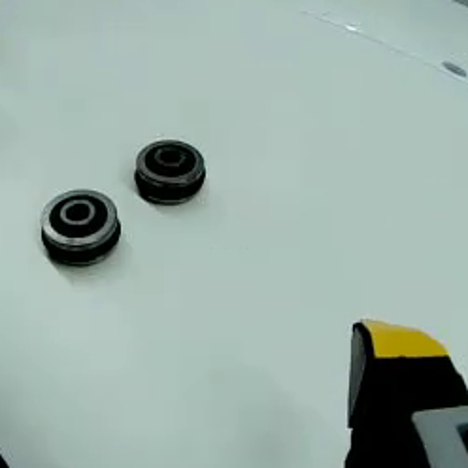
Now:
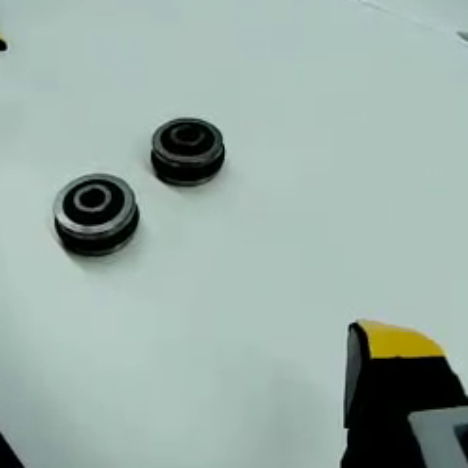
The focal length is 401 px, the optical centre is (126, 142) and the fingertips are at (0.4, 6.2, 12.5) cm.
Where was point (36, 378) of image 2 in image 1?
[21, 381]
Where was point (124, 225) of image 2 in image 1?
[107, 239]
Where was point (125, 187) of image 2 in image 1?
[108, 203]
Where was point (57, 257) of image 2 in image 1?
[43, 266]
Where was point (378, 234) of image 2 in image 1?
[355, 255]
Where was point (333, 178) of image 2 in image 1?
[310, 200]
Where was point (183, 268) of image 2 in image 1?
[163, 282]
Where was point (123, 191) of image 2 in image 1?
[106, 206]
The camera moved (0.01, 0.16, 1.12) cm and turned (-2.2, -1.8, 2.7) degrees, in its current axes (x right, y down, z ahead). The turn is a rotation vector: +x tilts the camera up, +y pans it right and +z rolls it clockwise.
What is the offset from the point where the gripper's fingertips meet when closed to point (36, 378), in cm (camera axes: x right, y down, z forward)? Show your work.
Match in image 1: (21, 381)
Lens distortion: too large to triangulate
Estimated depth ≈ 14.6 cm
Right of the camera ≈ -3.8 cm
Down from the camera ≈ 10.0 cm
From the fingertips = (right, down, depth) − fingertips = (-3.8, 10.0, 14.6) − (0.4, 6.2, 12.5) = (-4.2, 3.8, 2.1) cm
Between the fingers? no
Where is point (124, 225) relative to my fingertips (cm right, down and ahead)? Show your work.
Match in image 1: (107, 239)
Lens distortion: small
Corrected for the turn = (107, 239) rotated by (2.2, 1.8, -2.7) degrees = (124, 223)
Shift in y = 223 − 225 = -2 px, too small to triangulate
Estimated depth ≈ 19.1 cm
Right of the camera = (x − centre x) × depth / focal length = (124 − 126) × 19.1 / 401 = -0.1 cm
Down from the camera = (y − centre y) × depth / focal length = (225 − 142) × 19.1 / 401 = 4.0 cm
From the fingertips = (right, down, depth) − fingertips = (-0.1, 4.0, 19.1) − (0.4, 6.2, 12.5) = (-0.5, -2.2, 6.6) cm
Between the fingers? no
